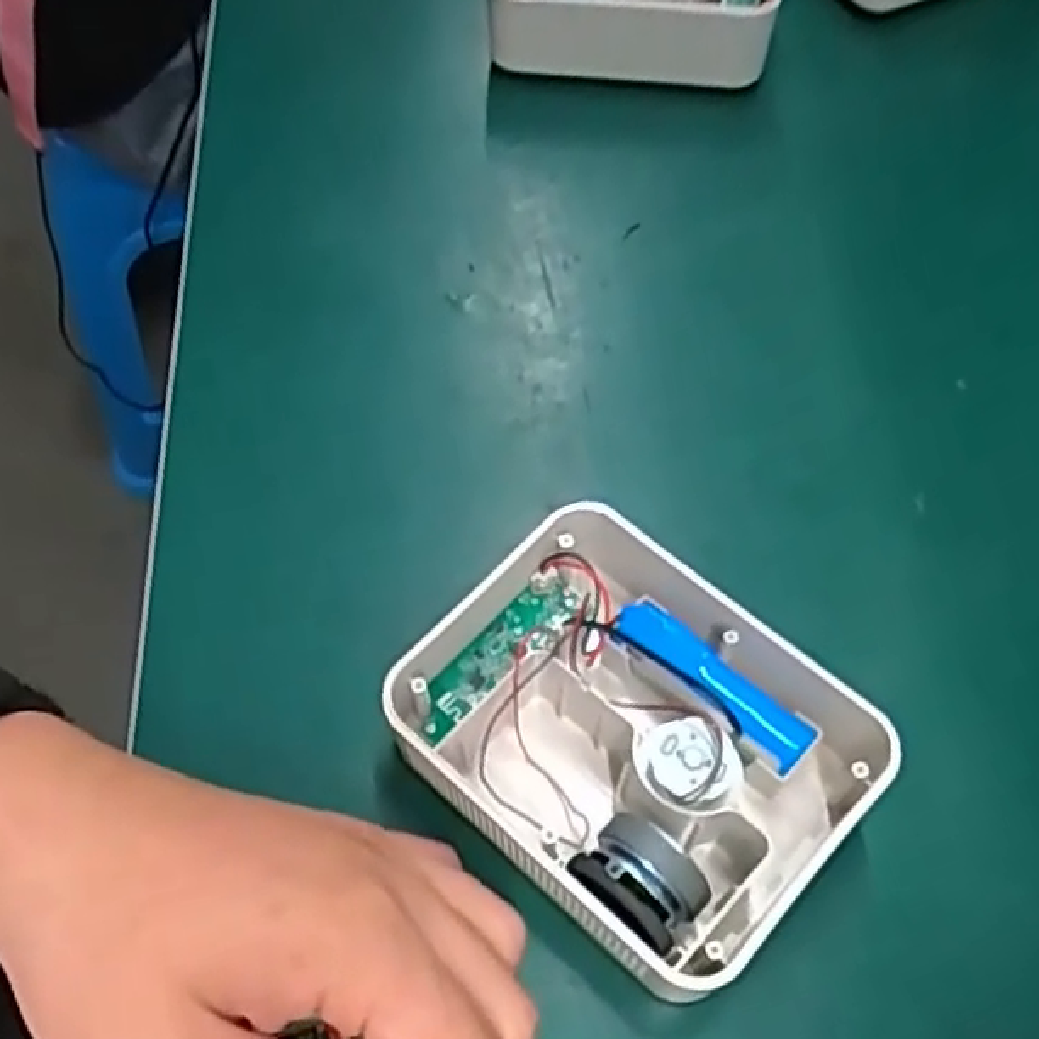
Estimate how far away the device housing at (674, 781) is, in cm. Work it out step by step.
Opposite edges: (446, 613), (800, 897)
True size ≈ 14.0 cm
Size in the image = √((800 − 446)² + (897 − 613)²) = 454 px
Focal length ≈ 1100 px
Distance from the camera = focal length × true size ÷ size in the image = 1100 × 14.0 ÷ 454 = 33.9 cm
